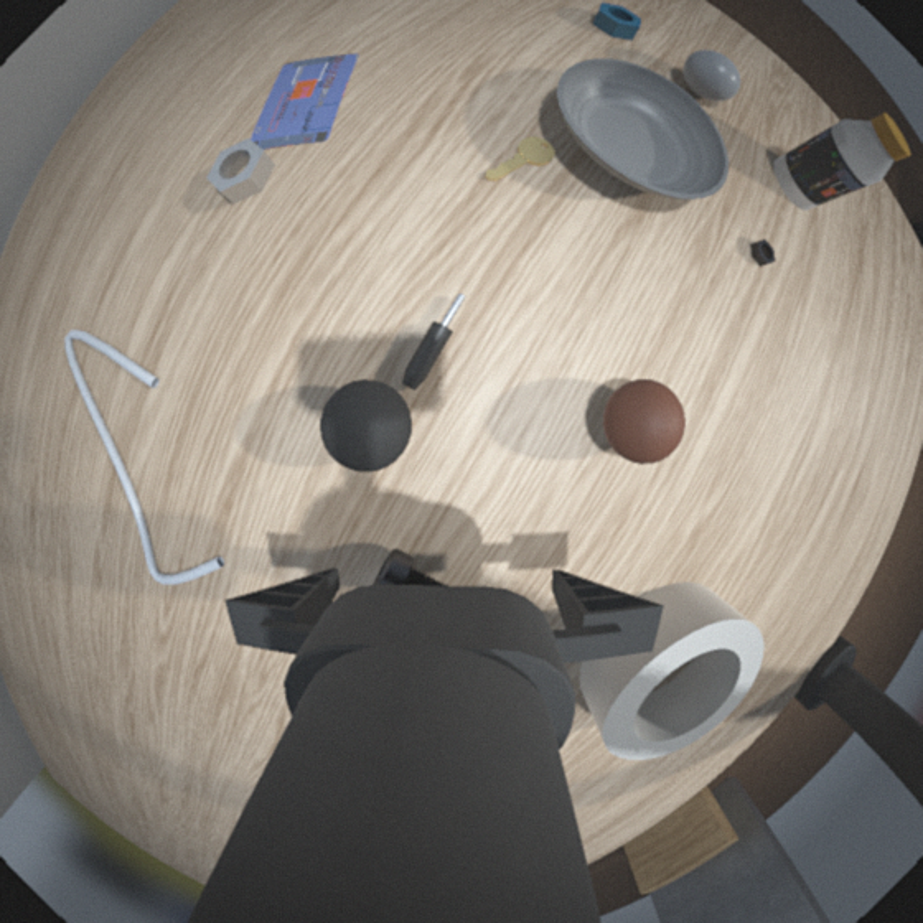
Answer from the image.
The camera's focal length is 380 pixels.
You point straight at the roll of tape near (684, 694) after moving 6 inches to the right and 4 inches down.
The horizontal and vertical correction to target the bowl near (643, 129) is 5 inches to the right and 10 inches up.
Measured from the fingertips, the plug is 4 inches away.
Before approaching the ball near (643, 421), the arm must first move 3 inches to the right and 3 inches up.
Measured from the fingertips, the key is 9 inches away.
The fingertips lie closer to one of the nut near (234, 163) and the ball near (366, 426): the ball.
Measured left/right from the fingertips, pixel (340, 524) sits 2 inches to the left.
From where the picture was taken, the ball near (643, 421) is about 6 inches away.
